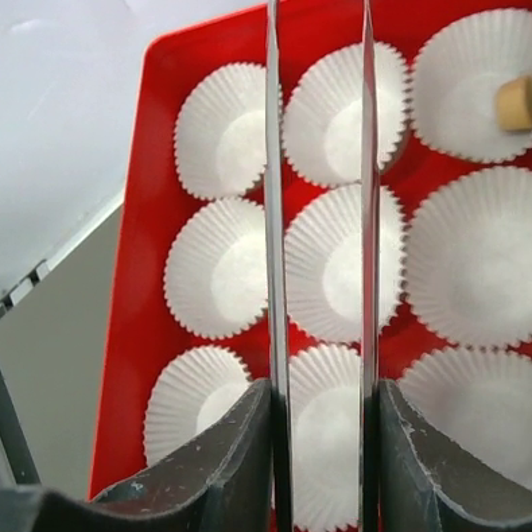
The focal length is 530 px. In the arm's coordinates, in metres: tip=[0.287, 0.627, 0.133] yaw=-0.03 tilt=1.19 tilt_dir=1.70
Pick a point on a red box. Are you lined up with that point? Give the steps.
Red box: at (321, 22)
Where the gripper would land if lowered straight down: (412, 426)
Gap right in the picture ≈ -0.028 m
Gap up in the picture ≈ 0.195 m
Picture right, in the arm's axes = (cos(yaw), sin(yaw)) = (cos(-0.03), sin(-0.03)) = (1.000, -0.030)
Picture up, in the arm's axes = (-sin(yaw), cos(yaw)) = (0.030, 1.000)
Move = gap right × picture right + gap up × picture up = -0.028 × (1.000, -0.030) + 0.195 × (0.030, 1.000) = (-0.022, 0.196) m
New position = tip + move = (0.287, 0.627) + (-0.022, 0.196) = (0.265, 0.823) m
Length of the move = √((-0.022)² + 0.196²) = 0.197 m
Lined up (within 0.02 m)? 0.197 ≥ 0.02, so no
